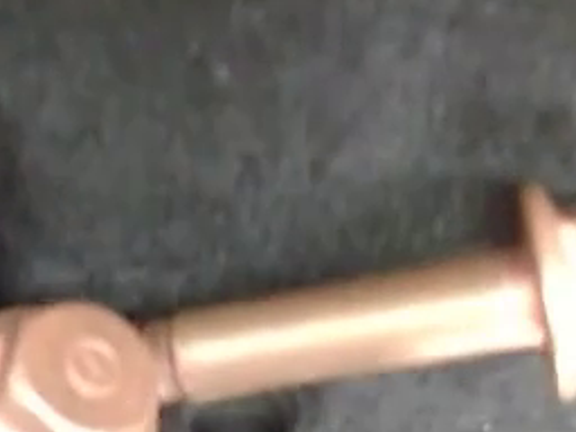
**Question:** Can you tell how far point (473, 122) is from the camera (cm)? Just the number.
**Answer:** 10.6

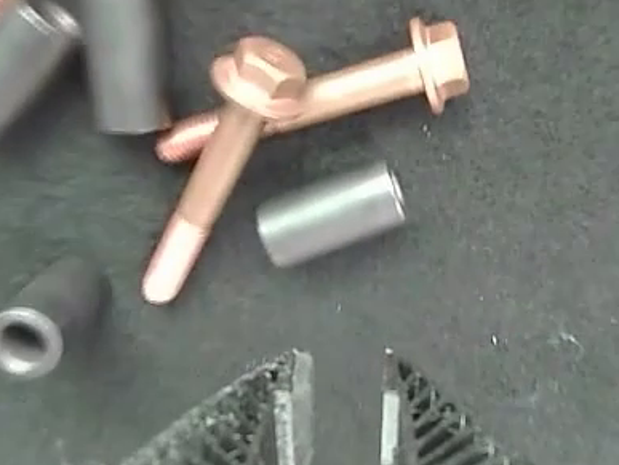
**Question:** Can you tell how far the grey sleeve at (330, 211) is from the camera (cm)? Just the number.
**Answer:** 18.5

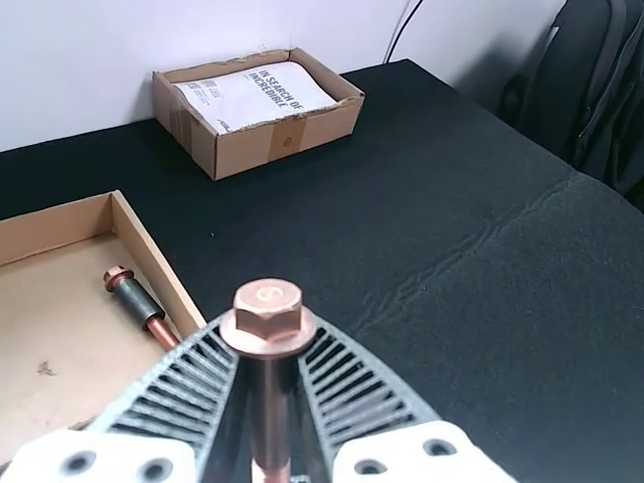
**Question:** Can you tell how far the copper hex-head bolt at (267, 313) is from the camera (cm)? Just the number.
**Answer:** 10.1

